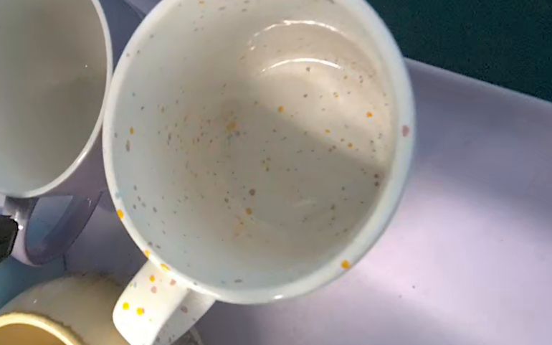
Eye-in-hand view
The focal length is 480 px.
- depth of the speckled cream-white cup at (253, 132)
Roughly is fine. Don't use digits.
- twenty-three centimetres
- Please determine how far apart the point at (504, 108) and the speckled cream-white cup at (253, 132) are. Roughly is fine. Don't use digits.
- nine centimetres
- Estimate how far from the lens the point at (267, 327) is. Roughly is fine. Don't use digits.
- twenty-three centimetres
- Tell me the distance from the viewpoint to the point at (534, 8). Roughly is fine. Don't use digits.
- twenty-two centimetres
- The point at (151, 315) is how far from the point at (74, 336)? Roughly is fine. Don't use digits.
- three centimetres
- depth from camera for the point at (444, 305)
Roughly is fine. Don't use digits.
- twenty-two centimetres
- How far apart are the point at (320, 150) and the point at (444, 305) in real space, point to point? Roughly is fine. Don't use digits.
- seven centimetres
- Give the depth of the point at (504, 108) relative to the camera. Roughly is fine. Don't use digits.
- twenty-two centimetres
